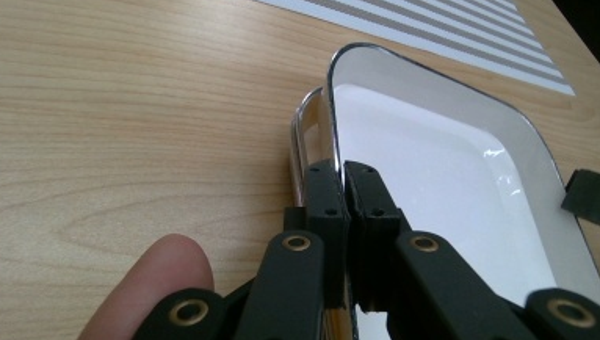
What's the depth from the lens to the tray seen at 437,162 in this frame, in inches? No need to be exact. Roughly 7 in
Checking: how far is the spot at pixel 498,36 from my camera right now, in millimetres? Roughly 351 mm
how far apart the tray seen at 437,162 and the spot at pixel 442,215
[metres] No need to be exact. Roughly 0.03 m
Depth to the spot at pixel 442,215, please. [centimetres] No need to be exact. Roughly 16 cm
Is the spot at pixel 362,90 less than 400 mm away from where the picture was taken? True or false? True
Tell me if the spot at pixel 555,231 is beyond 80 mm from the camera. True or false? True
